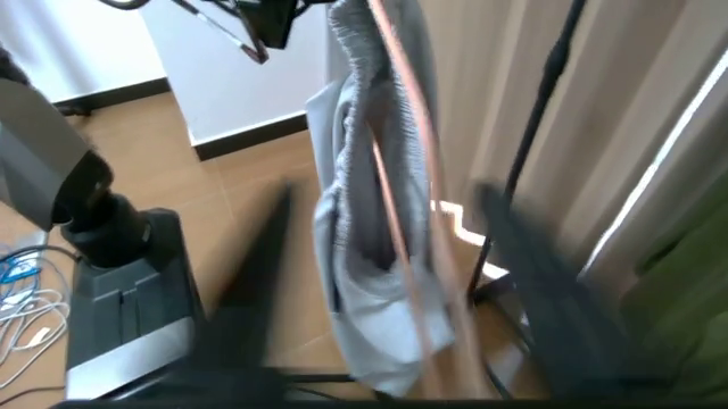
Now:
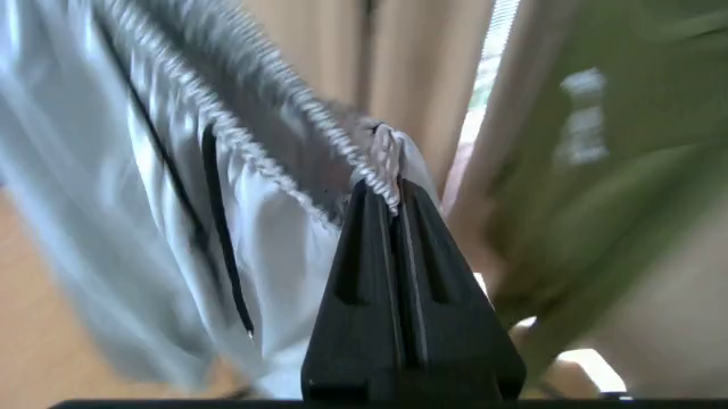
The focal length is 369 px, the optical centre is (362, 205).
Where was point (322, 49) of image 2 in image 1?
[484, 103]
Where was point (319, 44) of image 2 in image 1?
[482, 98]
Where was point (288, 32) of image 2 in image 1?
[457, 84]
